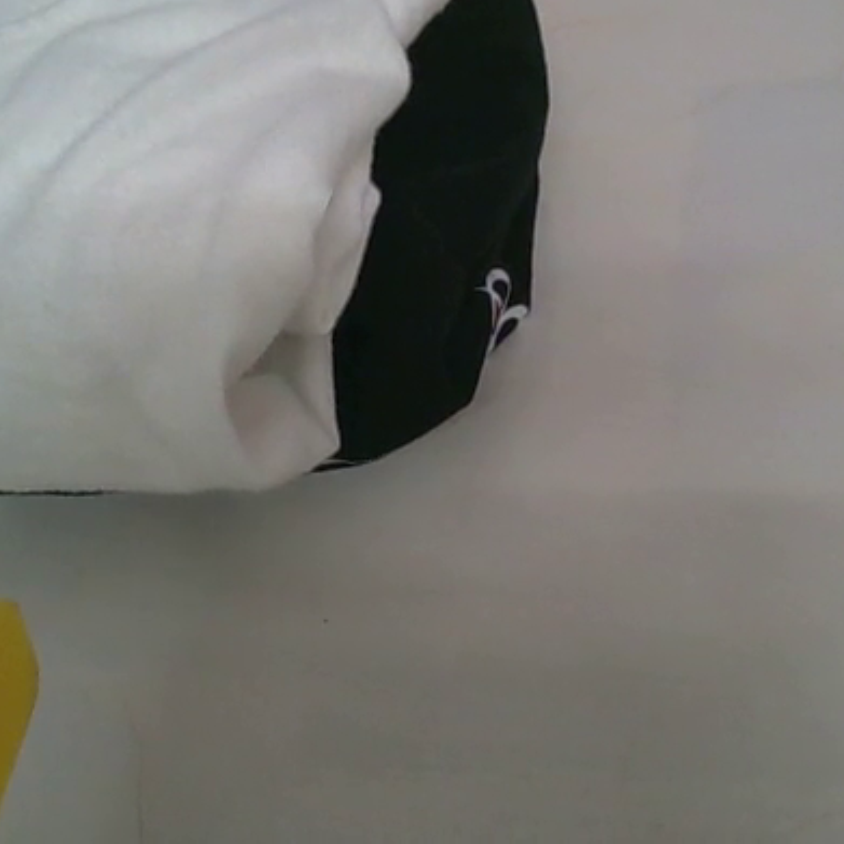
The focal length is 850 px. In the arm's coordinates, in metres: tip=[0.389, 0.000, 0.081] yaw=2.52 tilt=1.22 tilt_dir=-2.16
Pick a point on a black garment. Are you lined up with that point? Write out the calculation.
Black garment: at (452, 197)
Where the gripper would land if lowered straight down: (497, 810)
Gap right in the picture ~ -0.002 m
Gap up in the picture ~ 0.111 m
Picture right, in the arm's axes = (cos(yaw), sin(yaw)) = (cos(2.52), sin(2.52)) = (-0.813, 0.582)
Picture up, in the arm's axes = (-sin(yaw), cos(yaw)) = (-0.582, -0.813)
Move = gap right * picture right + gap up * picture up = -0.002 * (-0.813, 0.582) + 0.111 * (-0.582, -0.813) = (-0.063, -0.091) m
Target = tip + move = (0.389, 0.000) + (-0.063, -0.091) = (0.326, -0.091) m
Length of the move = sqrt((-0.063)**2 + (-0.091)**2) = 0.111 m
Lined up (within 0.02 m)? 0.111 >= 0.02, so no
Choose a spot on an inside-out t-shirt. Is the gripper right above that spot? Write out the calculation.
Inside-out t-shirt: at (52, 175)
Where the gripper would land if lowered straight down: (497, 810)
Gap right in the picture ~ -0.058 m
Gap up in the picture ~ 0.065 m
Picture right, in the arm's axes = (cos(yaw), sin(yaw)) = (cos(2.52), sin(2.52)) = (-0.813, 0.582)
Picture up, in the arm's axes = (-sin(yaw), cos(yaw)) = (-0.582, -0.813)
Move = gap right * picture right + gap up * picture up = -0.058 * (-0.813, 0.582) + 0.065 * (-0.582, -0.813) = (0.009, -0.087) m
Target = tip + move = (0.389, 0.000) + (0.009, -0.087) = (0.398, -0.087) m
Length of the move = sqrt(0.009**2 + (-0.087)**2) = 0.087 m
Lined up (within 0.02 m)? 0.087 >= 0.02, so no
